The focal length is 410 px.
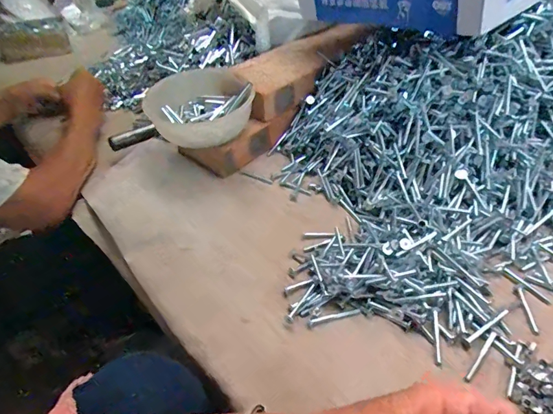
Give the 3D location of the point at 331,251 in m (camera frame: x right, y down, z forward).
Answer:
(0.065, 0.052, 0.476)

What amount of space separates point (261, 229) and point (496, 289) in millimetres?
281

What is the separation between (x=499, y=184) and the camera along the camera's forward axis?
511 millimetres

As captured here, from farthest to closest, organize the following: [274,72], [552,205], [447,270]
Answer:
[274,72]
[552,205]
[447,270]

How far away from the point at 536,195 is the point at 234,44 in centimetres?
55.5

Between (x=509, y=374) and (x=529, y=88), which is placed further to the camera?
(x=529, y=88)

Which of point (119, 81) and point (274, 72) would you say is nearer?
point (274, 72)

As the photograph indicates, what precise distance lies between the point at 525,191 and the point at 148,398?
0.479 metres

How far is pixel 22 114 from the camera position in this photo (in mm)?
710

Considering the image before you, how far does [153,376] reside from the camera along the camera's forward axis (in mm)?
386

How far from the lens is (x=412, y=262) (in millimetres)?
424

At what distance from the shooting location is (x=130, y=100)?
0.843 metres

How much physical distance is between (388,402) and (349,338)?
0.544 feet

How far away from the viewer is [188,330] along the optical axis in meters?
0.427

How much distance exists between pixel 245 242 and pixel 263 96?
222 millimetres

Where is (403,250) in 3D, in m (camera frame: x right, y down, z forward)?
(0.133, 0.045, 0.427)

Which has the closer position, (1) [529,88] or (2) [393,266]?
(2) [393,266]

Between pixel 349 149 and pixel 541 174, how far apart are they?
238 mm

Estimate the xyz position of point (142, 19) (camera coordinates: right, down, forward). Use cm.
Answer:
(-36.5, -50.9, 110.1)

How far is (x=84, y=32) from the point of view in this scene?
1208mm

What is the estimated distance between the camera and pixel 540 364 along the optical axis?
1.168ft

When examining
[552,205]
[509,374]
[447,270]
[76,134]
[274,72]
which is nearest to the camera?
[509,374]

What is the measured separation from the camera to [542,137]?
1.756 feet
